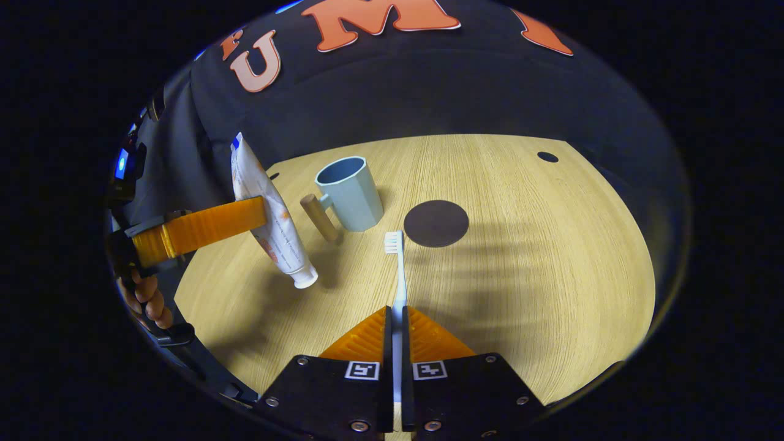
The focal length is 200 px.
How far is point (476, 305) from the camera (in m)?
0.169
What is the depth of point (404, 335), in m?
0.102
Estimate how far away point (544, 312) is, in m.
0.137
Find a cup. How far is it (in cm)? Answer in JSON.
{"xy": [358, 210], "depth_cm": 25.3}
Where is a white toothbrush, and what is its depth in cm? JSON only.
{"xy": [393, 237], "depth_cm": 16.3}
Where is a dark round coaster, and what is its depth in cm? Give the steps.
Pixel: (437, 219)
Opposite edges: (403, 223), (468, 223)
Size in the image = 468 - 403 = 65 px
Real size ≈ 8.7 cm
Distance from the camera = focal length * real size / size in the image = 200 * 8.7 / 65 = 26.8 cm
